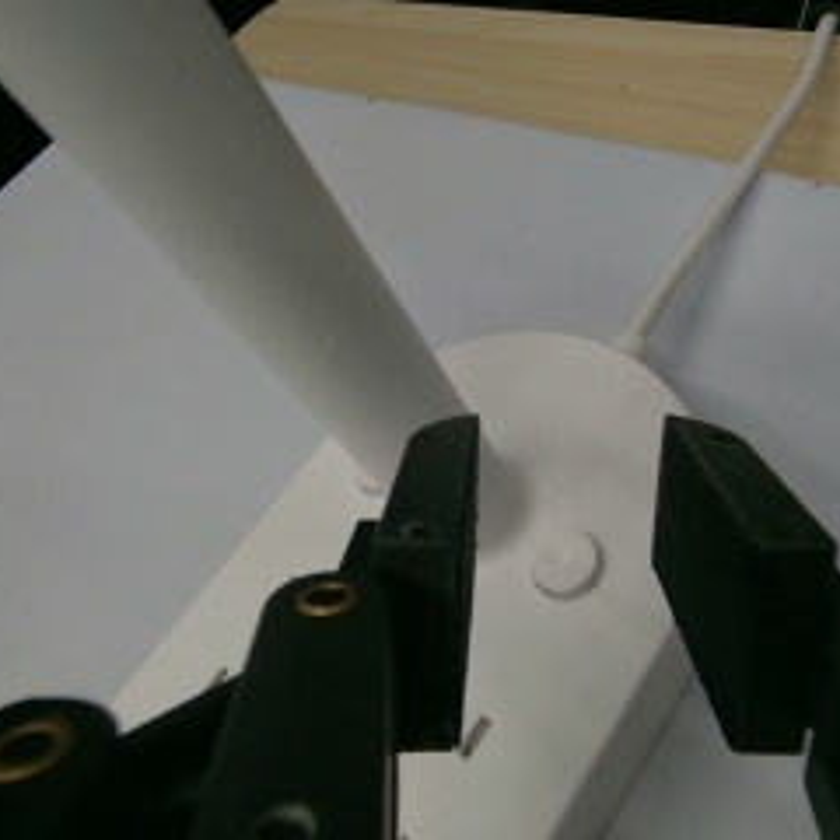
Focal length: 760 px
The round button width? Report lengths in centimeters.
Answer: 1.3 centimetres
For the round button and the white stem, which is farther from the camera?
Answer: The round button
